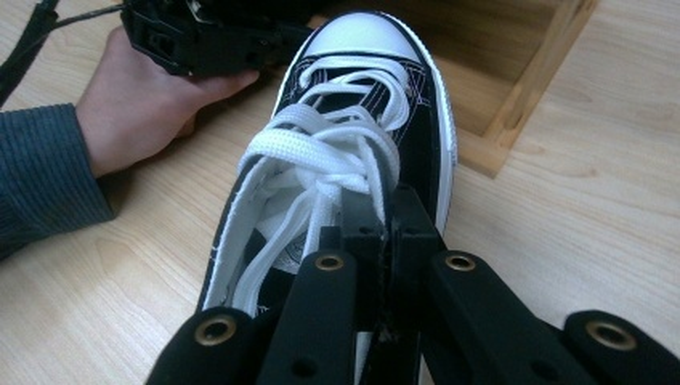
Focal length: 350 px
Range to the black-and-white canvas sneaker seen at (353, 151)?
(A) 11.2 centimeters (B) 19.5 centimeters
A
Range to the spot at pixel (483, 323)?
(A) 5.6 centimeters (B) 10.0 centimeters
A
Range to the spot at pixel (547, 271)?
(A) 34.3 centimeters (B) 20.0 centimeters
B
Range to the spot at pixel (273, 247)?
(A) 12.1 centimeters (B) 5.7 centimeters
A
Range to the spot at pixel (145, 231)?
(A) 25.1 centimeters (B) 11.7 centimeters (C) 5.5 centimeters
A
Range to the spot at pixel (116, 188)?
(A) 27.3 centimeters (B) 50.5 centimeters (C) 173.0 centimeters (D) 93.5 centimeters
A
